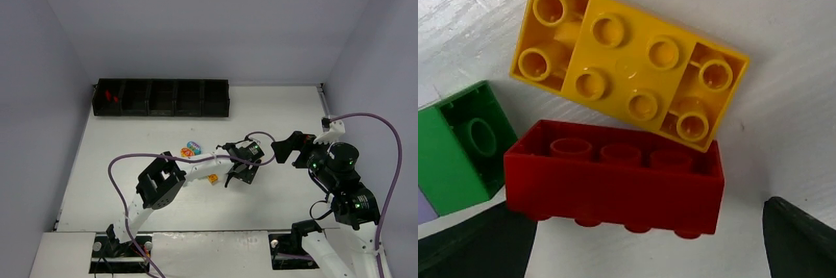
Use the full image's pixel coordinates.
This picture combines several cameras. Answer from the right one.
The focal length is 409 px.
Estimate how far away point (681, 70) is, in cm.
11.4
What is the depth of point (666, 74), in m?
0.114
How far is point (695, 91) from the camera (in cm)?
11.9
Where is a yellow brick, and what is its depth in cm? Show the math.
Pixel: (630, 57)
Edges: (523, 22), (728, 104)
Size in the image = √((728 - 523)² + (104 - 22)²) = 221 px
Real size ≈ 6.1 cm
Depth = focal length × real size / size in the image = 409 × 6.1 / 221 = 11.3 cm
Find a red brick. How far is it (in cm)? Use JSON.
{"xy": [615, 176], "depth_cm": 11.5}
